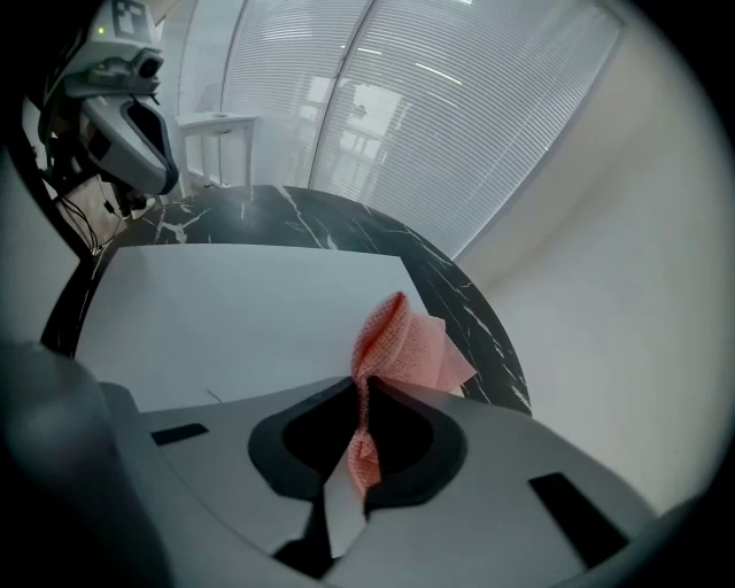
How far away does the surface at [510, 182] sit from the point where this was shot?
approximately 62.6 centimeters
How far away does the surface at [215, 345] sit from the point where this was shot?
approximately 8.8 centimeters
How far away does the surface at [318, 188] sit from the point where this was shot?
approximately 102.1 centimeters
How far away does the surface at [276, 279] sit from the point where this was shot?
approximately 13.2 centimeters
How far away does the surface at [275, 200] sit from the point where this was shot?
approximately 29.0 centimeters
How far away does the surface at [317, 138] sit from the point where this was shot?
approximately 79.0 centimeters
